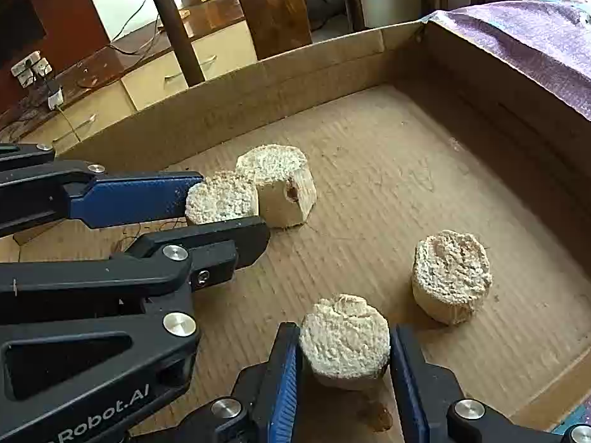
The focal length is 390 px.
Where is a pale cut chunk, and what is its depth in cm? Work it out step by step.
Location: (450, 281)
Edge pixels: (445, 323), (458, 233)
Size in the image = sqrt((458 - 445)^2 + (323 - 233)^2) = 91 px
Physical size ≈ 3.2 cm
Distance = focal length * physical size / size in the image = 390 * 3.2 / 91 = 13.7 cm
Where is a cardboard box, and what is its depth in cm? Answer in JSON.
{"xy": [422, 134], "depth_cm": 20.1}
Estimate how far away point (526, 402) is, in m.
0.12
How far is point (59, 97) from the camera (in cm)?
125.4
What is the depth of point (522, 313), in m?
0.14
